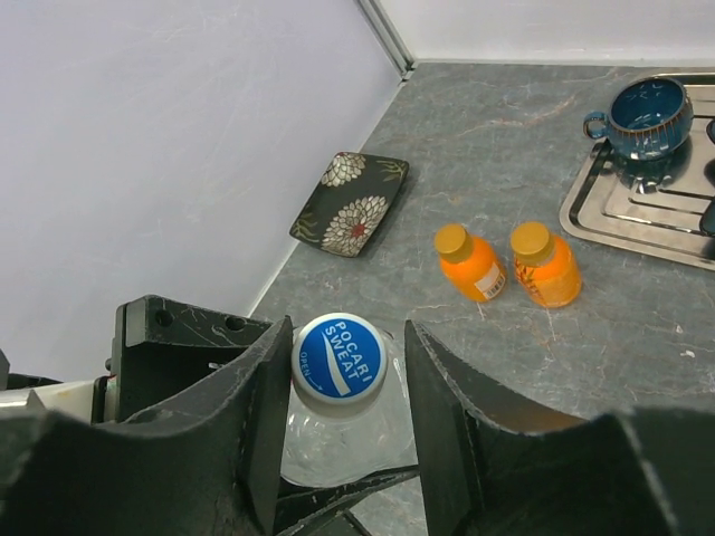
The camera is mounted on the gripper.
Looking at the surface at (618, 239) and the surface at (480, 69), what sits nearer the lens is the surface at (618, 239).
The surface at (88, 407) appears at a camera distance of 16.9 cm.
The camera is separated from the surface at (330, 179) by 82.9 cm.
From the viewpoint of this photo, the surface at (254, 419) is 8.5 cm away.
In this image, the depth of the surface at (91, 214) is roughly 64.3 cm.
